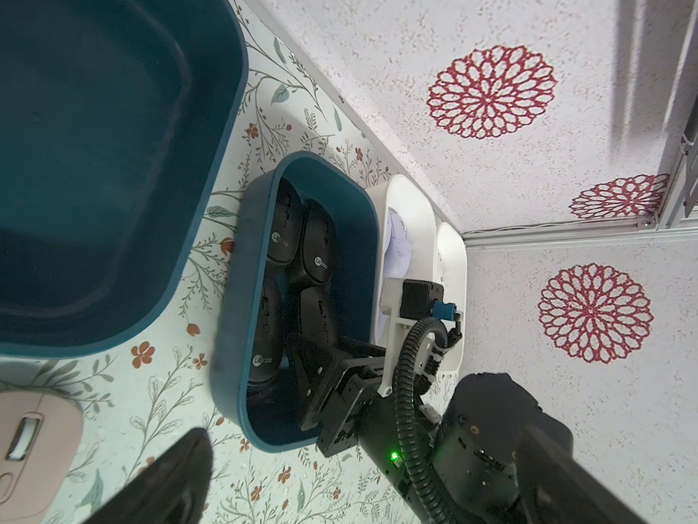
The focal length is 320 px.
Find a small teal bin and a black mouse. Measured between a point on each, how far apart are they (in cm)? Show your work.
Small teal bin: pixel (350, 282), depth ≈ 39.6 cm
Black mouse: pixel (312, 266), depth ≈ 35.1 cm
Gap in the image plane ≈ 4.4 cm
Depth gap = 39.6 - 35.1 = 4.5 cm
Distance = √(gap in the image plane² + depth gap²) = √(4.4² + 4.5²) = 6.3 cm
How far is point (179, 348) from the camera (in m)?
0.259
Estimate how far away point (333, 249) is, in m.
0.383
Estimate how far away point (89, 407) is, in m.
0.212
